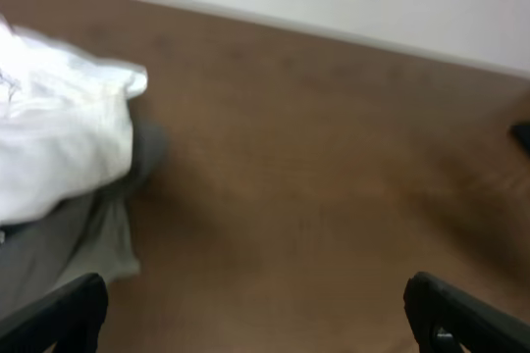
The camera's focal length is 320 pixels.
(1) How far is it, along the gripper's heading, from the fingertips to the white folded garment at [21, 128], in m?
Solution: 0.128 m forward.
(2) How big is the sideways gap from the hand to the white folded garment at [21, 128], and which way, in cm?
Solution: Looks like 15.4 cm to the left.
